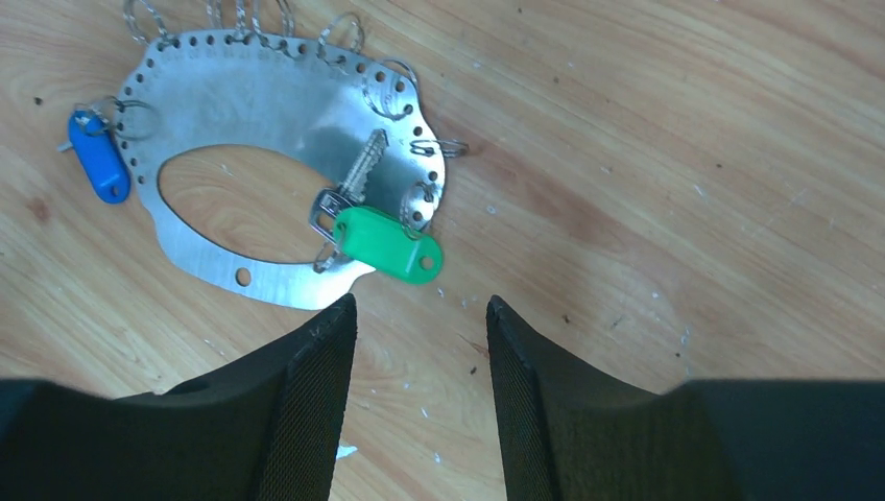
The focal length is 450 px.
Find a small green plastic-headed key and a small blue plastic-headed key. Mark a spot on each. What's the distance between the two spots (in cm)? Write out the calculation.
Small green plastic-headed key: pixel (389, 245), depth ≈ 18.7 cm
Small blue plastic-headed key: pixel (97, 157), depth ≈ 22.6 cm
Gap across the image ≈ 15.9 cm
Depth gap = 22.6 - 18.7 = 3.9 cm
Straight-line distance = √(gap across the image² + depth gap²) = √(15.9² + 3.9²) = 16.4 cm
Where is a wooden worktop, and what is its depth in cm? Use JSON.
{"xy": [678, 157], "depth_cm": 16.0}
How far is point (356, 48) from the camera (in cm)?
18.8
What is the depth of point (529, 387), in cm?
7.8
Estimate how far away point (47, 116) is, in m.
0.24
